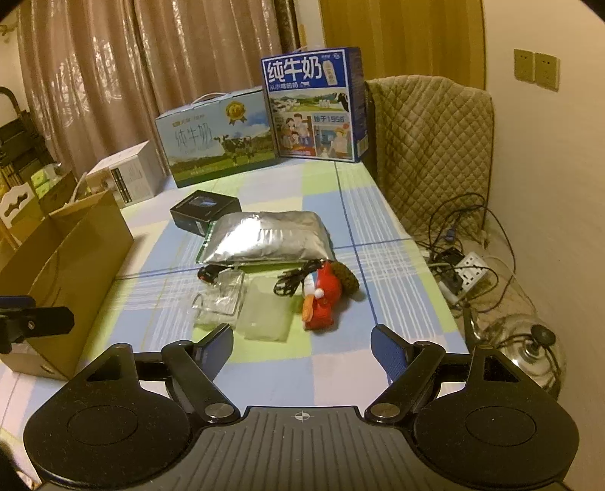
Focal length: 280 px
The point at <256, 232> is 4.7 cm above the tabletop.
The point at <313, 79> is 21.4 cm above the tabletop.
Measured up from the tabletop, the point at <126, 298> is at 0.0 cm.
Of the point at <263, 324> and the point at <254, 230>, the point at <254, 230> is higher.
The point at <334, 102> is 15.4 cm above the tabletop.
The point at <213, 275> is 1.8 cm above the tabletop.
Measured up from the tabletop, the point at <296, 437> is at 21.1 cm.
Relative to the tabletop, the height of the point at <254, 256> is 2.7 cm.
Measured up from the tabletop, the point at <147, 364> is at 20.0 cm.
